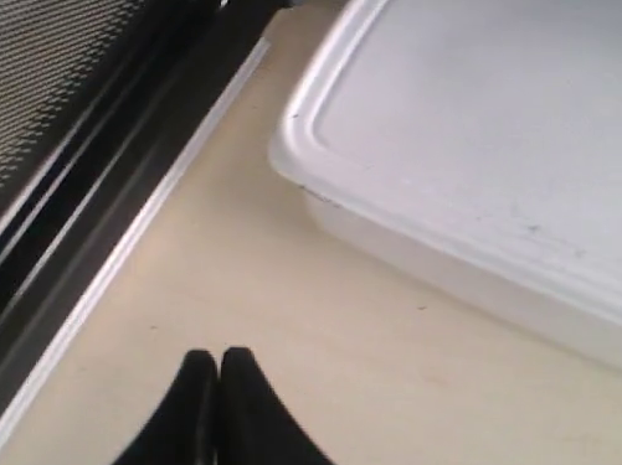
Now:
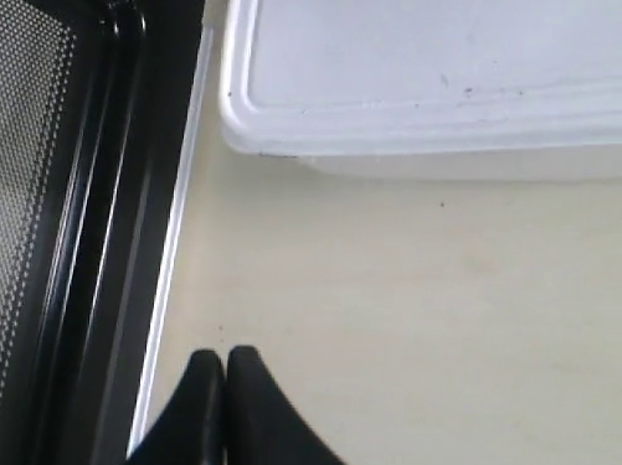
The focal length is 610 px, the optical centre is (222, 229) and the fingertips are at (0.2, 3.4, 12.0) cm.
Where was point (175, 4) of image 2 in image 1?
[255, 2]
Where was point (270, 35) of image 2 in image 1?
[355, 82]
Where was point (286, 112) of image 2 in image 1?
[347, 160]
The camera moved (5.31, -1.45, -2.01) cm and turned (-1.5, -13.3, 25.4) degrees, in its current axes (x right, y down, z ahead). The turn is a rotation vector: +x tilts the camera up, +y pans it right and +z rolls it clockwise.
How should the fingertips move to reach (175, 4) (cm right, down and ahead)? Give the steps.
Same point in image 1: (255, 2)
Lens distortion: small
Corrected for the turn = (255, 2) rotated by (1.5, 13.3, -25.4) degrees = (288, -44)
Disparity in x = 288 - 175 = 113 px
Pixels from centre = 288 - 222 = 66 px
Depth = (focal length · move right - pixels from centre · move ahead) / disparity = (610 · 5.31 - 66 · (-2.01)) / 113 = (3239.1 - (-132.66)) / 113 = 3371.76 / 113 = 29.8 cm
Right of the camera = (x - centre x) · depth / focal length = (175 - 222) · 29.8 / 610 = -2.3 cm
Down from the camera = (y - centre y) · depth / focal length = (4 - 229) · 29.8 / 610 = -11.0 cm
Offset = (right, down, depth) - fingertips = (-2.3, -11.0, 29.8) - (0.2, 3.4, 12.0) = (-2.5, -14.4, 17.8) cm
If I closed now, would that point be between the fingertips? no
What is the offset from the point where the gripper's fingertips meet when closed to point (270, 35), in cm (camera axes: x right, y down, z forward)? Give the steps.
Same point in image 1: (355, 82)
Lens distortion: small
Corrected for the turn = (355, 82) rotated by (1.5, 13.3, -25.4) degrees = (422, -24)
Disparity in x = 422 - 270 = 152 px
Pixels from centre = 422 - 222 = 200 px
Depth = (focal length · move right - pixels from centre · move ahead) / disparity = (610 · 5.31 - 200 · (-2.01)) / 152 = (3239.1 - (-402)) / 152 = 3641.1 / 152 = 24.0 cm
Right of the camera = (x - centre x) · depth / focal length = (270 - 222) · 24.0 / 610 = 1.9 cm
Down from the camera = (y - centre y) · depth / focal length = (35 - 229) · 24.0 / 610 = -7.6 cm
Offset = (right, down, depth) - fingertips = (1.9, -7.6, 24.0) - (0.2, 3.4, 12.0) = (1.7, -11.0, 12.0) cm
If I closed now, would that point be between the fingertips? no
